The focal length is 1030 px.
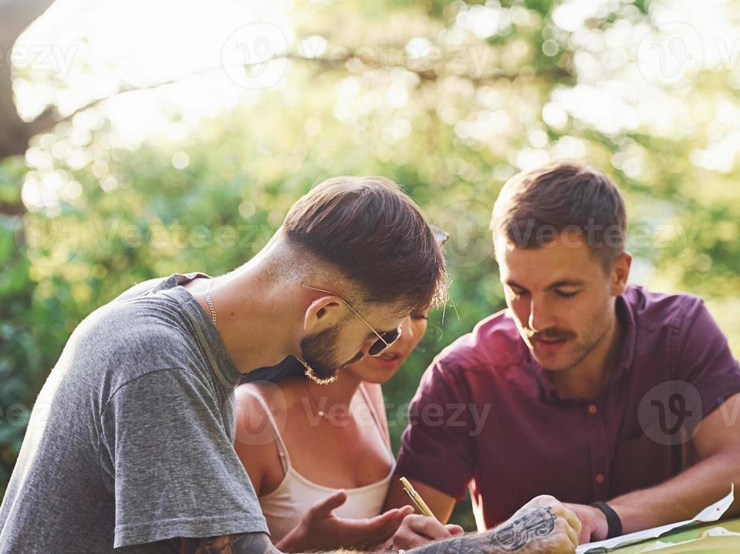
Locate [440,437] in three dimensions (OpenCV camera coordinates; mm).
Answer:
(200, 459, 2965)

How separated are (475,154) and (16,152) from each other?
11.7 feet

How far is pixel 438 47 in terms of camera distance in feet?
32.6

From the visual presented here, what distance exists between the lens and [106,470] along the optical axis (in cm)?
186

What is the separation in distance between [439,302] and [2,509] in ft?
3.34

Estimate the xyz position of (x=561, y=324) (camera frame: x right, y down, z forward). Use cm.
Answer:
(54, 13, 296)

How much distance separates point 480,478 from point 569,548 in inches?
39.5

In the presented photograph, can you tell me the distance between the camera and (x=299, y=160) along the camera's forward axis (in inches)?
310

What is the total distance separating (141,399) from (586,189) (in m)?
1.67

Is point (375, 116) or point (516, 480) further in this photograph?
point (375, 116)

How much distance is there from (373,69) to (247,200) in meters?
3.51

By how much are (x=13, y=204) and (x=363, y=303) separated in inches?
187

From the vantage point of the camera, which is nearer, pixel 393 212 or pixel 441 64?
pixel 393 212

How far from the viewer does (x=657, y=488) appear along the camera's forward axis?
2678mm

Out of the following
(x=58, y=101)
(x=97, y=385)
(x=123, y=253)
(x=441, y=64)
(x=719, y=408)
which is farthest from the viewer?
(x=441, y=64)

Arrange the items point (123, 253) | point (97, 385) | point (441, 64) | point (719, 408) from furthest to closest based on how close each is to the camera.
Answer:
point (441, 64) > point (123, 253) > point (719, 408) > point (97, 385)

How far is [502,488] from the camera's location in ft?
9.88

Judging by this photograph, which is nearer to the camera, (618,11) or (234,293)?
(234,293)

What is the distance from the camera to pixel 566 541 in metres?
2.05

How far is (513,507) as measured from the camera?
302 cm

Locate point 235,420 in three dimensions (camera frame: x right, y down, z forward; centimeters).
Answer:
(-32, 35, 247)

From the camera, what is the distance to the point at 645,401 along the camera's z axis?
2.97 meters

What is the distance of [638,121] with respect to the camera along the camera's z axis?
1079 cm
